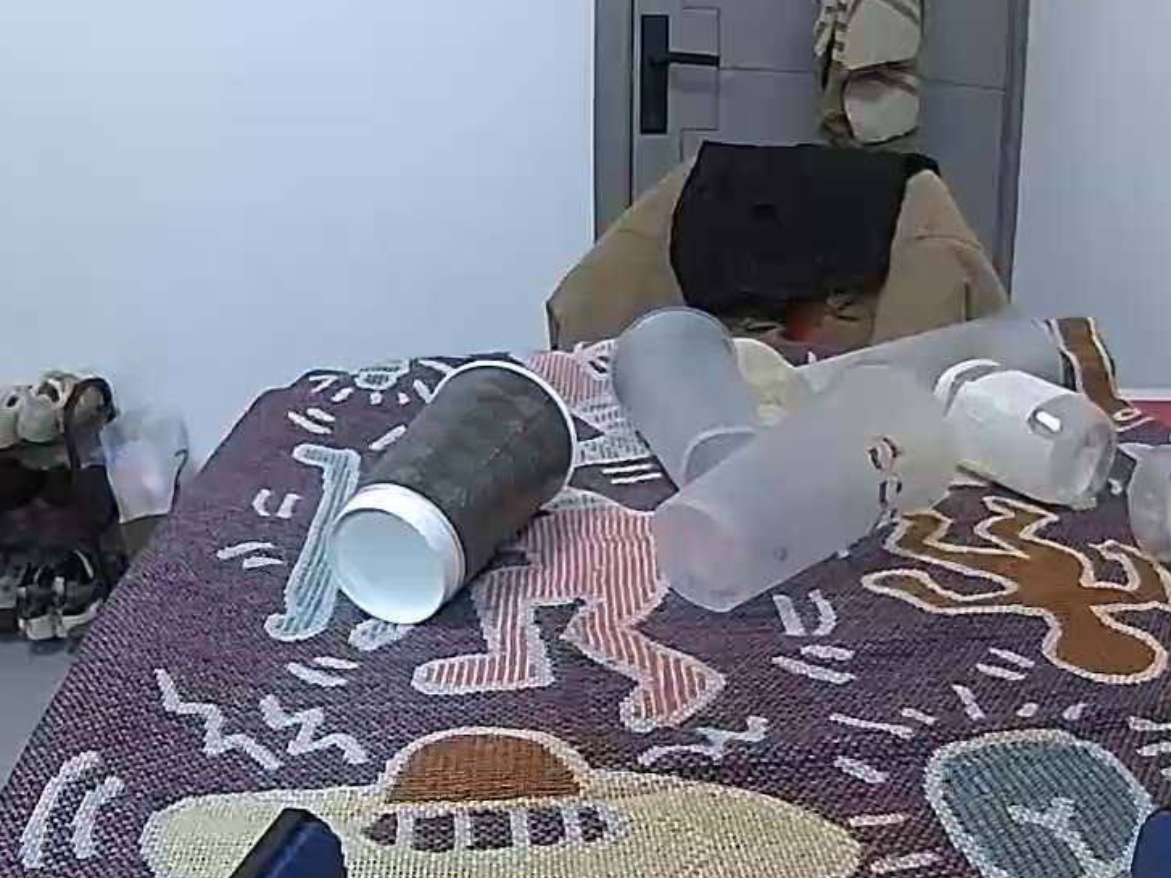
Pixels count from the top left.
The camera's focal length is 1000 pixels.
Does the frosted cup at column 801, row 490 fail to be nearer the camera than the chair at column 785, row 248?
no
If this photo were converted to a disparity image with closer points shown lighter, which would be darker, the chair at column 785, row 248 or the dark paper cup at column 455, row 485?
the chair
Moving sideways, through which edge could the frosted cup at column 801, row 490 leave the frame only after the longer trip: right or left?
left
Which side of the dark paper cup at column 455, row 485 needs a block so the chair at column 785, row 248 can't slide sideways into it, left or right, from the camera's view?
right
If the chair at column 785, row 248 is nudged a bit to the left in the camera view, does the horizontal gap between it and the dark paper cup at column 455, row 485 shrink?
yes
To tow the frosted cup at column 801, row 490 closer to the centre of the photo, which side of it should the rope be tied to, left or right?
left
